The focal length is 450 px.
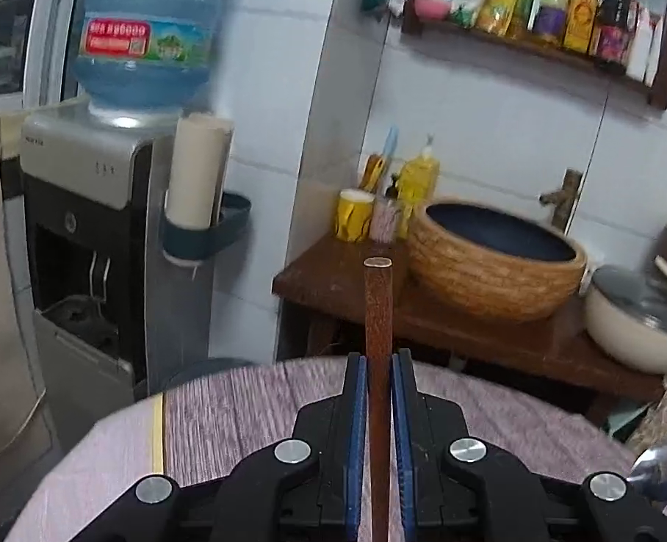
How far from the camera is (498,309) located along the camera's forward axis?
0.766 meters

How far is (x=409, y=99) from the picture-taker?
3.523 ft

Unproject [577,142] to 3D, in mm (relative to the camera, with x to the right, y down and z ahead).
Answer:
(601, -316, 967)

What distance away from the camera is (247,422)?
19.20 inches

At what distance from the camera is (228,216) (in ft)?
2.466

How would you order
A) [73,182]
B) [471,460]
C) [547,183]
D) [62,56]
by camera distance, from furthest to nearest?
[547,183] → [62,56] → [73,182] → [471,460]

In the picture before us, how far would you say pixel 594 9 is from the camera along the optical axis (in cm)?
76.8

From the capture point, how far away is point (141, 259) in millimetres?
694

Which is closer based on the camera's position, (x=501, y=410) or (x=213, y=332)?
(x=501, y=410)

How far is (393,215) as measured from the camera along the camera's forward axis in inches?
41.37

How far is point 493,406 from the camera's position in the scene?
581 mm

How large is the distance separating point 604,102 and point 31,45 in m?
1.285

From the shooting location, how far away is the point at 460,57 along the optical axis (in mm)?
994

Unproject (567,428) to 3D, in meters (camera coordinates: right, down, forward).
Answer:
(0.322, 0.227, 0.544)

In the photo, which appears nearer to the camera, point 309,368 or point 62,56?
point 309,368

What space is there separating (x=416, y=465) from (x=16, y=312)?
996 millimetres

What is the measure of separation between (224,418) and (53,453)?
0.840 meters

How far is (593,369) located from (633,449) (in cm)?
22.0

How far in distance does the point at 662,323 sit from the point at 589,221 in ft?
1.480

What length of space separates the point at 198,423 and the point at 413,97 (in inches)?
36.35

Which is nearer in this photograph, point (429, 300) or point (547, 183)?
point (429, 300)

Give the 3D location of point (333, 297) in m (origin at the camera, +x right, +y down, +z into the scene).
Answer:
(-0.001, 0.048, 0.814)

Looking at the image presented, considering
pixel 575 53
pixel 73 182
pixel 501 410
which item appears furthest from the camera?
pixel 575 53
